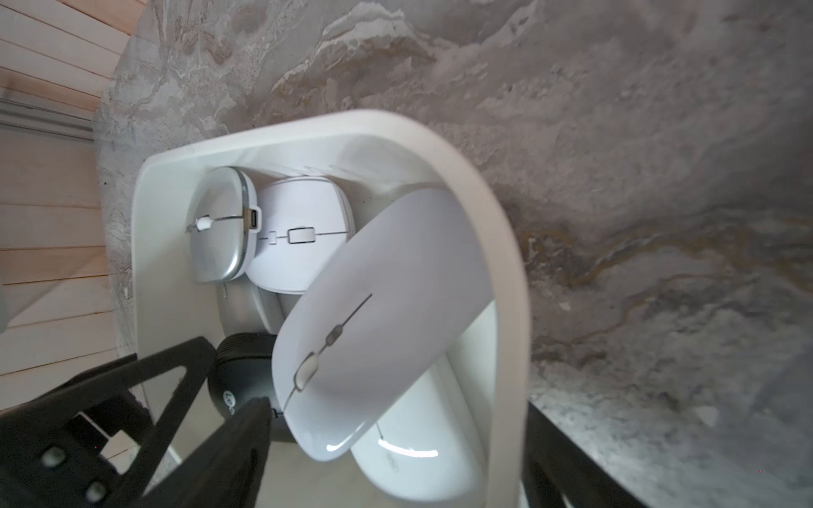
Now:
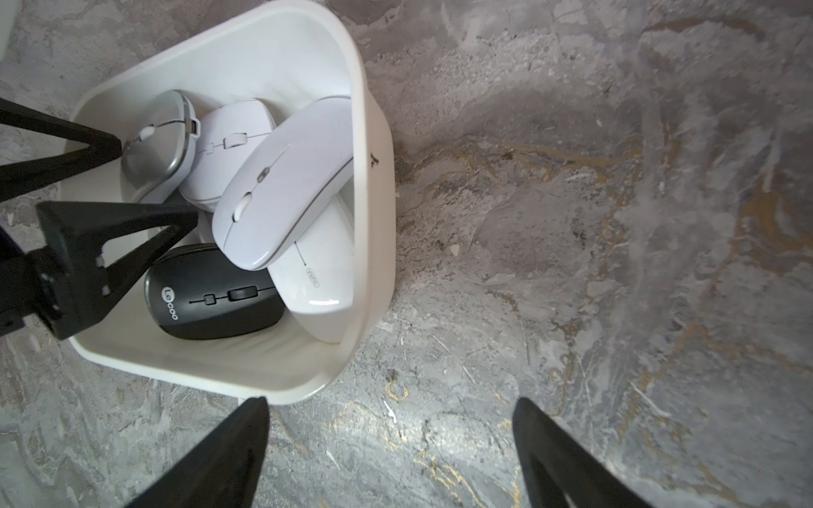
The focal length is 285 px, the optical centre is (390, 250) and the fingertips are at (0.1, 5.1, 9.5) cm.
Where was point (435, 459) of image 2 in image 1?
out of view
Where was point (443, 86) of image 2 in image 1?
[647, 123]
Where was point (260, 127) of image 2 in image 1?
[332, 222]
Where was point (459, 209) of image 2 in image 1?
[711, 344]
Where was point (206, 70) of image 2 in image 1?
[267, 152]
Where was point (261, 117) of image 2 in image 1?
[332, 208]
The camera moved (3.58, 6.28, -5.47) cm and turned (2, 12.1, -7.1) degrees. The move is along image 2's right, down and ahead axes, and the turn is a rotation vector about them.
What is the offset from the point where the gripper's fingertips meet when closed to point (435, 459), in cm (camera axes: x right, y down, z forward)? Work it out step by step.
Same point in image 1: out of view, so can't triangulate
Depth: about 16.1 cm
Right of the camera: about 2.6 cm
Down from the camera: about 11.1 cm
From the fingertips = (right, down, depth) - fingertips = (2.6, 11.1, 16.1) - (0.1, 5.1, 9.5) = (2.5, 6.0, 6.6) cm
Between the fingers? no
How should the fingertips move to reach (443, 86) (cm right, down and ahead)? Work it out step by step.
Same point in image 1: (647, 123)
Lens distortion: small
With the camera's turn undone = (647, 123) rotated by (-2, -12.1, 7.1) degrees = (562, 176)
Parallax in x = 562 - 443 = 119 px
Pixels from centre = 562 - 390 = 172 px
Depth = (focal length * move right - pixels from centre * move ahead) / parallax = (285 * 3.58 - 172 * (-5.47)) / 119 = (1020.3 - (-940.84)) / 119 = 1961.14 / 119 = 16.5 cm
Right of the camera: about 3.1 cm
Down from the camera: about -8.9 cm
From the fingertips = (right, down, depth) - fingertips = (3.1, -8.9, 16.5) - (0.1, 5.1, 9.5) = (3.0, -14.0, 7.0) cm
Between the fingers? no
